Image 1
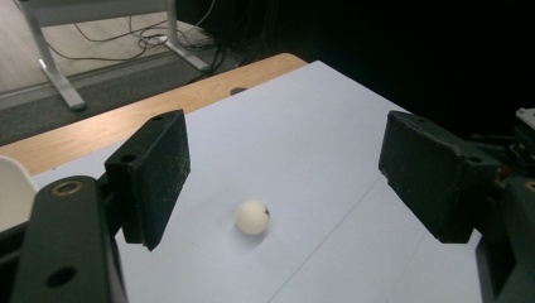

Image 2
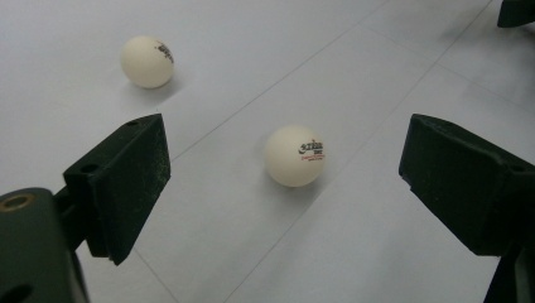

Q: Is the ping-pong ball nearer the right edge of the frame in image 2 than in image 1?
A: no
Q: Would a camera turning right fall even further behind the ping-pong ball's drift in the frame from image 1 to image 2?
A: yes
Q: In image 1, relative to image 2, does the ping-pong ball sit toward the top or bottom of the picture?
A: bottom
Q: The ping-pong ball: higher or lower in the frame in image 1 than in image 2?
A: lower
